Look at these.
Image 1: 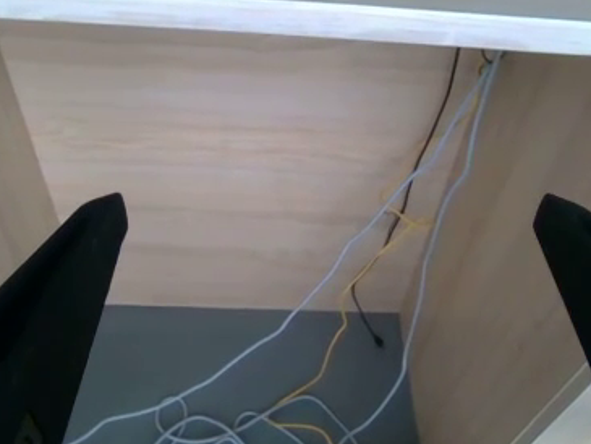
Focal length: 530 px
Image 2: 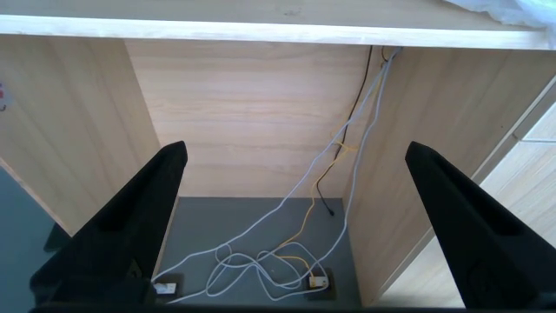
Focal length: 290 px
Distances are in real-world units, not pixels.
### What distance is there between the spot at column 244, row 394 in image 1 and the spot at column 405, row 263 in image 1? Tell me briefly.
approx 46 centimetres

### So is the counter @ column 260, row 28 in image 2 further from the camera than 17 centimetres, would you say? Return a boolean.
True

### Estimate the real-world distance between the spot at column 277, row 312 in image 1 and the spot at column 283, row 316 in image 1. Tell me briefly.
2 centimetres or so.

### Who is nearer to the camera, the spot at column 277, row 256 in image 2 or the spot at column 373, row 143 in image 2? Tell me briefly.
The spot at column 373, row 143 in image 2 is closer.

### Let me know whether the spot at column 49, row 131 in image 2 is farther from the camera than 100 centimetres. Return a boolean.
False

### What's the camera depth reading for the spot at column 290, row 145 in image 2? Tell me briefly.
Close to 113 centimetres.

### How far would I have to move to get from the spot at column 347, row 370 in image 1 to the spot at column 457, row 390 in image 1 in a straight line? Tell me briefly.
~32 centimetres

